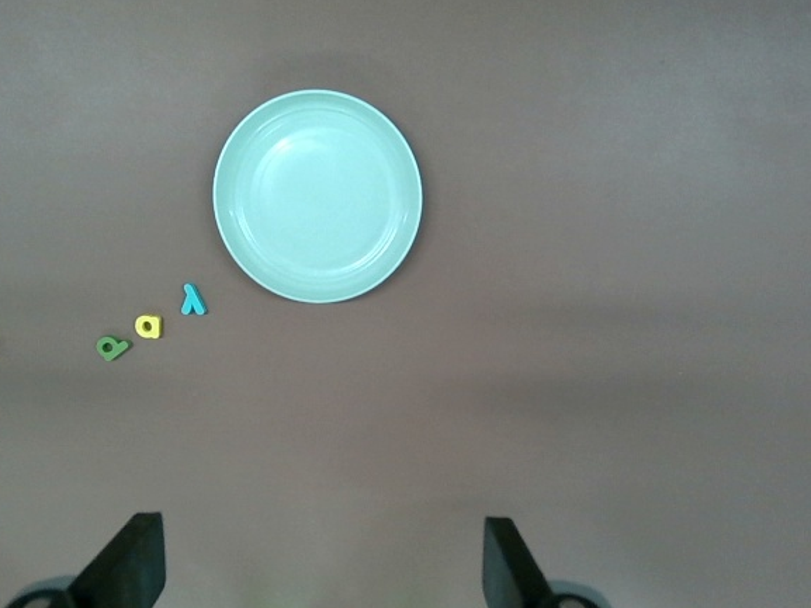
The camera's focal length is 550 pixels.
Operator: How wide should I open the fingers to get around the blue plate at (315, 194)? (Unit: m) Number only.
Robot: 0.20
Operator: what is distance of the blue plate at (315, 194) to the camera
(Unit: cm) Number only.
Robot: 53
